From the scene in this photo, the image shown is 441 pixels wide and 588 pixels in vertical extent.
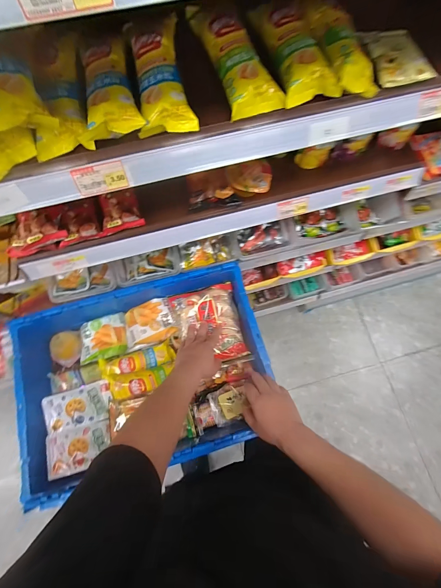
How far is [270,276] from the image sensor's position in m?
1.00

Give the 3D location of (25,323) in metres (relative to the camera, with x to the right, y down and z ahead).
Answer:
(-0.466, 0.070, 0.678)

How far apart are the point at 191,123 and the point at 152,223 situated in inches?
9.38

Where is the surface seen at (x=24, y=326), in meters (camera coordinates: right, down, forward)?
(-0.470, 0.078, 0.679)

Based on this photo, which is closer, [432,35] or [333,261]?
[432,35]

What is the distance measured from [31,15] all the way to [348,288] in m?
1.30

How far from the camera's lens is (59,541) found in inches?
10.63

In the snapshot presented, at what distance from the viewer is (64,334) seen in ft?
2.52

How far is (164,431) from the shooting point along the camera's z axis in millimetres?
431

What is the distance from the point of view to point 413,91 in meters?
0.43

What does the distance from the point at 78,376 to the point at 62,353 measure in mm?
79

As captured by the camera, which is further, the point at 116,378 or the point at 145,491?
the point at 116,378

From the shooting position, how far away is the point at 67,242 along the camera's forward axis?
54.4cm

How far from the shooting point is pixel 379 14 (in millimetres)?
632

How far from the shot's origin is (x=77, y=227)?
0.55m

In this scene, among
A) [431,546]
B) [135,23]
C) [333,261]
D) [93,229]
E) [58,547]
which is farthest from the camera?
[333,261]

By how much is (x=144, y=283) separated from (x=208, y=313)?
0.18 m

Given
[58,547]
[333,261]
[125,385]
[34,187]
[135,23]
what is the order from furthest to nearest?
[333,261] → [125,385] → [135,23] → [34,187] → [58,547]

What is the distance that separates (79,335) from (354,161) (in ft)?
2.70

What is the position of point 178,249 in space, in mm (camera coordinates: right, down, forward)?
(-110, -116, 744)

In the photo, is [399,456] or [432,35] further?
[399,456]

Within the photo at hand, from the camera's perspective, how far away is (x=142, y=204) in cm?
58.6

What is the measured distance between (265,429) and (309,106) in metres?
0.54
